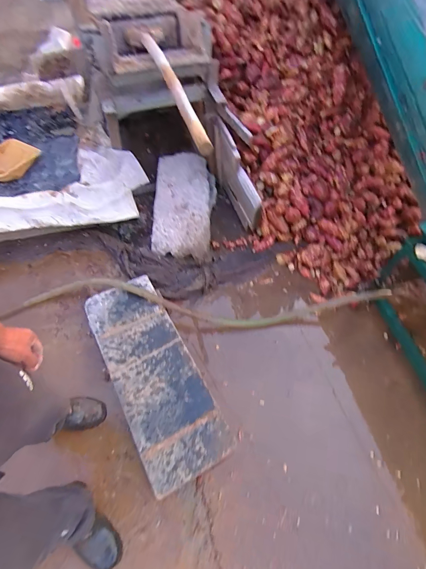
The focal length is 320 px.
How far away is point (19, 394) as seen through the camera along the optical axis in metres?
0.629

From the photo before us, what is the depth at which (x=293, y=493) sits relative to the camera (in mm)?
1160

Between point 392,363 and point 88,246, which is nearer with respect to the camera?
point 392,363

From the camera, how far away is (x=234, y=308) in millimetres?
1590

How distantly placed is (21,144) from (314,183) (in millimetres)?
1853

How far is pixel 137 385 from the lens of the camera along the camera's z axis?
1266 mm

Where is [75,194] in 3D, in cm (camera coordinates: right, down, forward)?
(-72.8, -47.4, 169.7)

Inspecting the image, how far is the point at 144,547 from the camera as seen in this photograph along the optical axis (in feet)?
3.541

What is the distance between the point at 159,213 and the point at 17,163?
3.572 feet

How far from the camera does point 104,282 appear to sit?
154.7 cm

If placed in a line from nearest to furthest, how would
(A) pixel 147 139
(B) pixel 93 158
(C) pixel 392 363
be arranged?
(C) pixel 392 363 < (B) pixel 93 158 < (A) pixel 147 139

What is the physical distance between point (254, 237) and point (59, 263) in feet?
3.569

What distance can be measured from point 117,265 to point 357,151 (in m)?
1.435

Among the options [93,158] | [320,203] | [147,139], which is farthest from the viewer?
[147,139]

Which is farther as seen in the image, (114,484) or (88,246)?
(88,246)

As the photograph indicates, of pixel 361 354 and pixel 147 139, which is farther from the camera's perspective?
pixel 147 139

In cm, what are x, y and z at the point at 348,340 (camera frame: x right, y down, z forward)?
(66.0, 27.5, 156.4)

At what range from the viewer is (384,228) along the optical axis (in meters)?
1.798

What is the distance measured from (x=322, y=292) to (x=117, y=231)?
1187 millimetres

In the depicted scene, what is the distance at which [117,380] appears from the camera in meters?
1.281

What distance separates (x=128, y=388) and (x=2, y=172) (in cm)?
171.1

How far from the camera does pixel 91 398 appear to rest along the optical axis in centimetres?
132.8

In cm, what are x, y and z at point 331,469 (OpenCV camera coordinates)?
(44.8, 69.7, 121.3)
